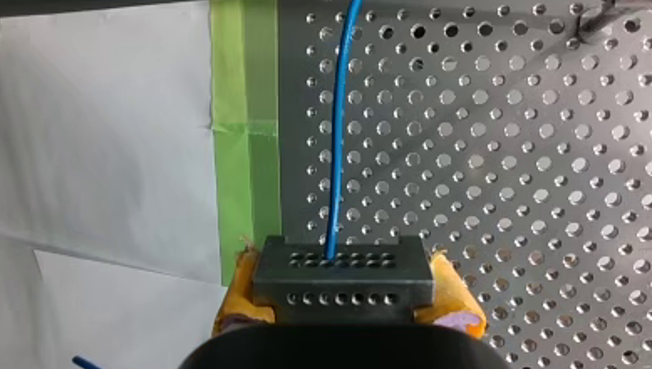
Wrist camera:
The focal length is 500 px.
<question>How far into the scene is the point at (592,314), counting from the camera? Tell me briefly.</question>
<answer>Roughly 0.315 m.</answer>
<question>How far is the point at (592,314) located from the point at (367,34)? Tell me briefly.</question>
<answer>Straight line: 0.228 m.</answer>
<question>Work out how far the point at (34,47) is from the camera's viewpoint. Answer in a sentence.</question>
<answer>I'd estimate 0.407 m.</answer>
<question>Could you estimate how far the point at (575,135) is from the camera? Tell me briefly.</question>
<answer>Approximately 0.303 m.</answer>
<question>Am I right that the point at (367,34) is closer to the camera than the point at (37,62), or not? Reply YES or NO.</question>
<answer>YES</answer>
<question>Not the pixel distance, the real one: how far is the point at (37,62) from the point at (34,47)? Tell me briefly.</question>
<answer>Somewhere around 0.012 m.</answer>
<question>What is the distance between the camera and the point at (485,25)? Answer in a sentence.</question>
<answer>Its depth is about 0.311 m.</answer>
